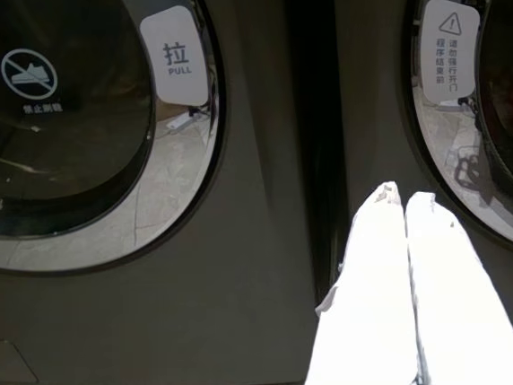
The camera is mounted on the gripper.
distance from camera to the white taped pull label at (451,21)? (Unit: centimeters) About 55.9 cm.
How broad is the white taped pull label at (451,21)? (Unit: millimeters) My estimate is 53 mm.
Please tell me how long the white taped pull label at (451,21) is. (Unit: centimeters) I make the white taped pull label at (451,21) about 9.7 cm.
